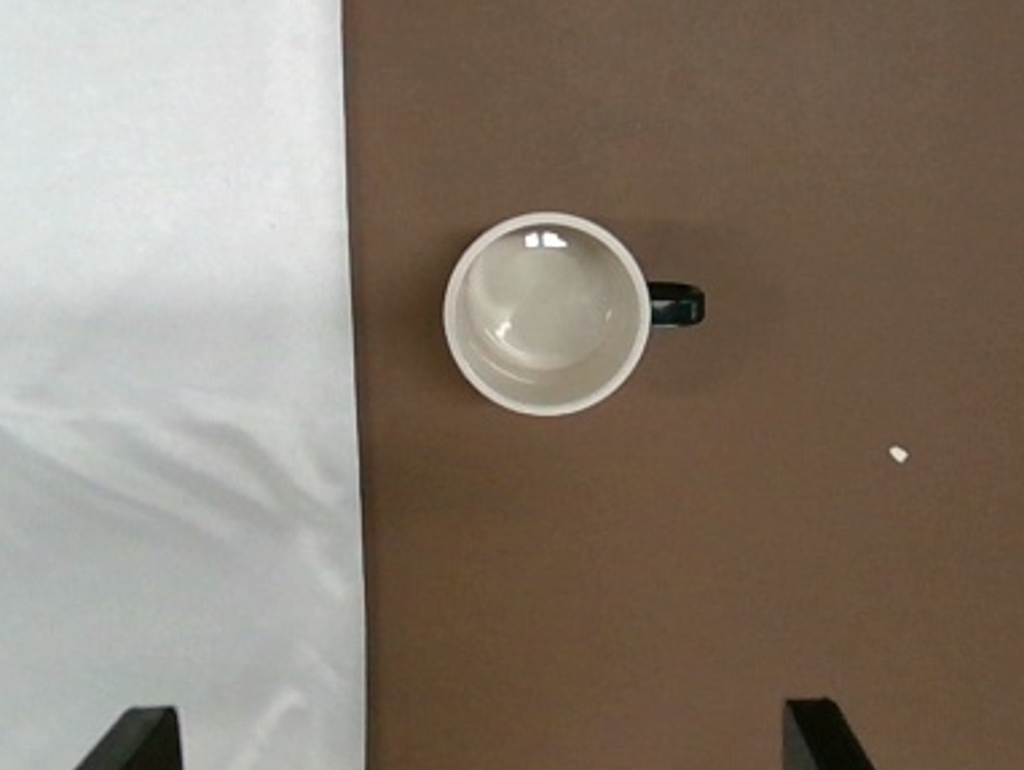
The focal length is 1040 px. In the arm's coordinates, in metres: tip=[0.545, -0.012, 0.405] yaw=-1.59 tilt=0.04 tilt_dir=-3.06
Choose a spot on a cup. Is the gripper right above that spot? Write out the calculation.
Cup: at (556, 309)
Where the gripper would land: (523, 339)
Error right in the picture ≈ 0.018 m
Error up in the picture ≈ 0.016 m
Picture right, in the arm's axes = (cos(yaw), sin(yaw)) = (cos(-1.59), sin(-1.59)) = (-0.019, -1.000)
Picture up, in the arm's axes = (-sin(yaw), cos(yaw)) = (1.000, -0.019)
Move = error right * picture right + error up * picture up = 0.018 * (-0.019, -1.000) + 0.016 * (1.000, -0.019) = (0.016, -0.018) m
Goal = tip + move = (0.545, -0.012) + (0.016, -0.018) = (0.561, -0.030) m
Length of the move = sqrt(0.016^2 + (-0.018)^2) = 0.024 m
Lined up (within 0.02 m)? 0.024 >= 0.02, so no
